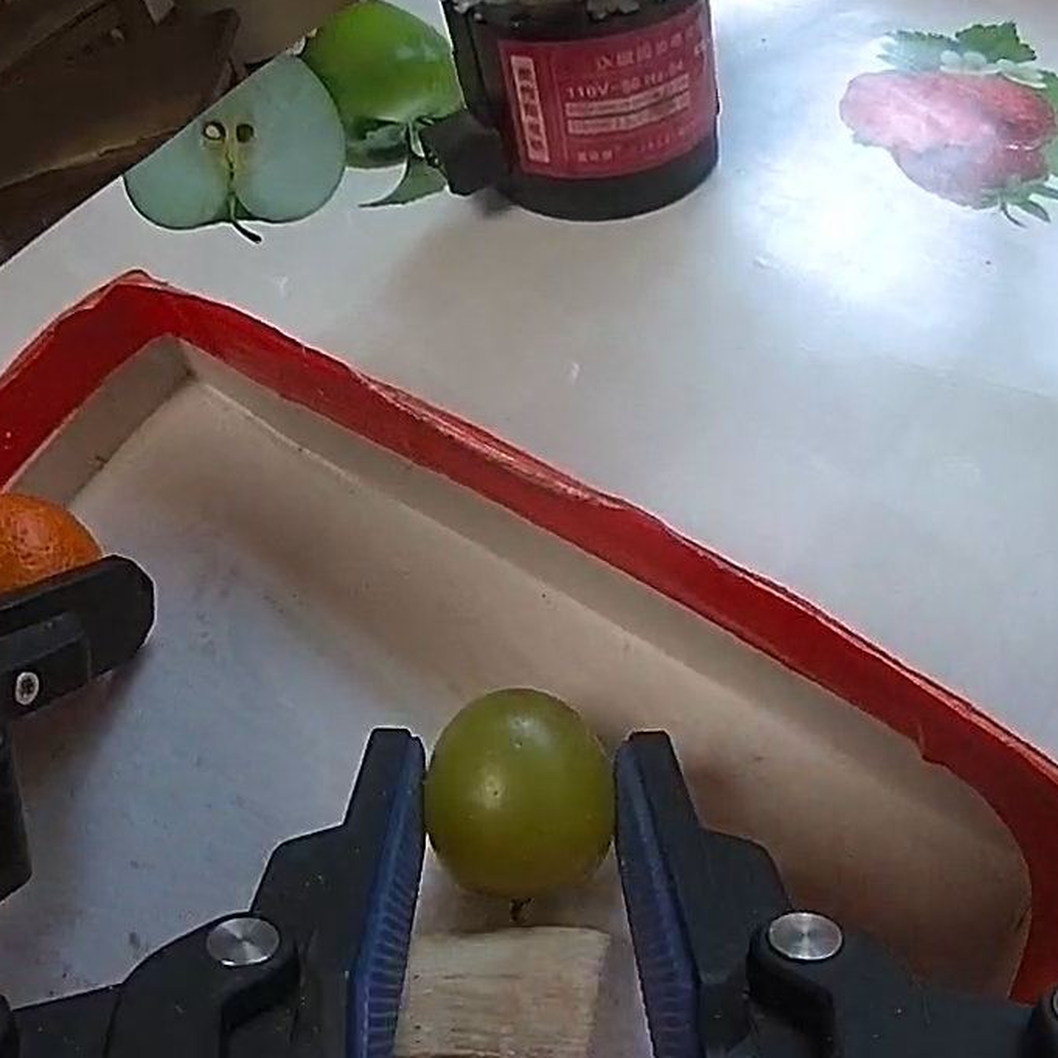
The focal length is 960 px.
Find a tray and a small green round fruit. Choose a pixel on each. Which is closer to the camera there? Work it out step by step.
Tray: pixel (359, 560), depth: about 16.6 cm
Small green round fruit: pixel (524, 777), depth: about 10.8 cm
Comparison: 10.8 < 16.6
Answer: small green round fruit
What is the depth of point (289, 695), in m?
0.154
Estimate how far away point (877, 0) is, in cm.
24.3
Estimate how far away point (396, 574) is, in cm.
16.3
